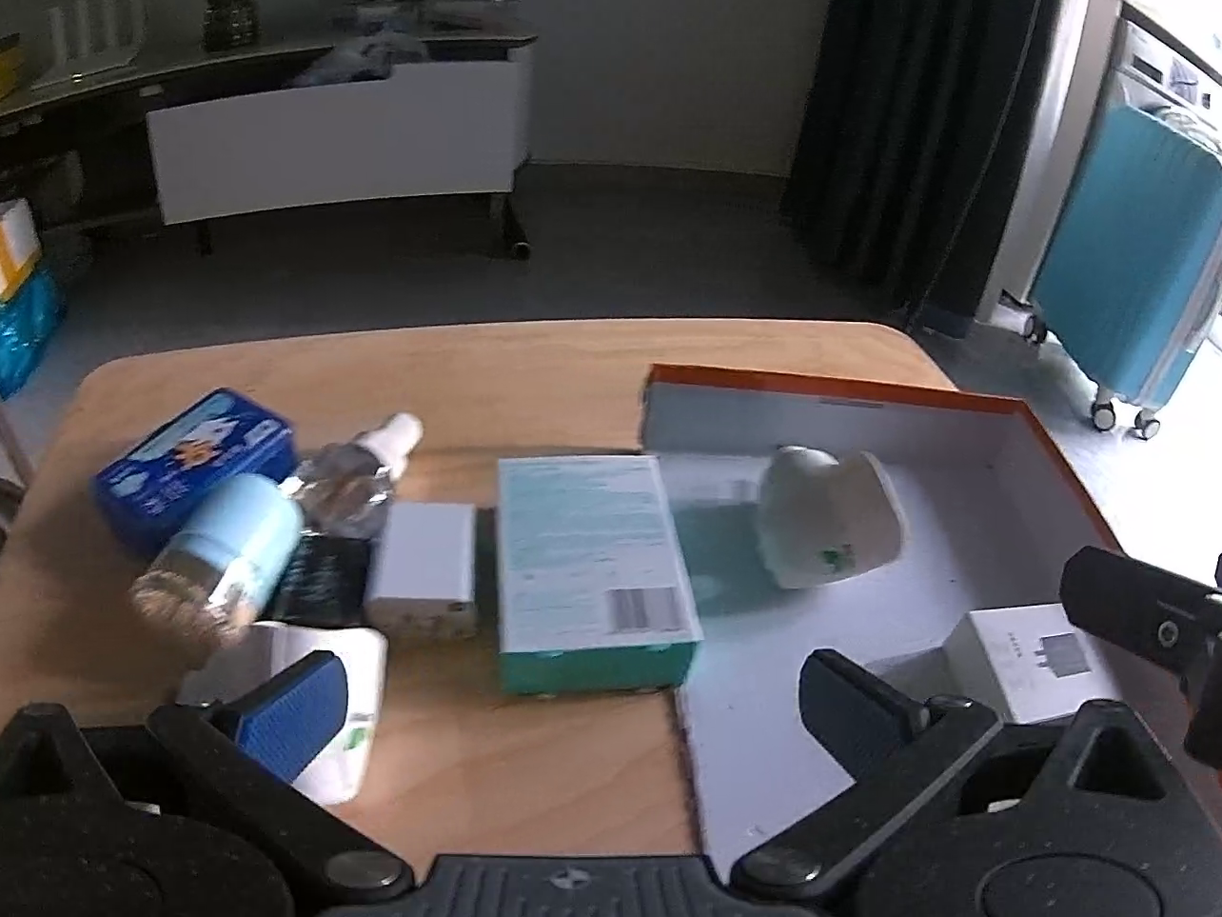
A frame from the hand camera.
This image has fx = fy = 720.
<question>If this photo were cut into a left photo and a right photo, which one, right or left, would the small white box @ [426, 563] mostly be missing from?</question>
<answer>right</answer>
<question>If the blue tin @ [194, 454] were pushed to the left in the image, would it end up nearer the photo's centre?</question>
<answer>no</answer>
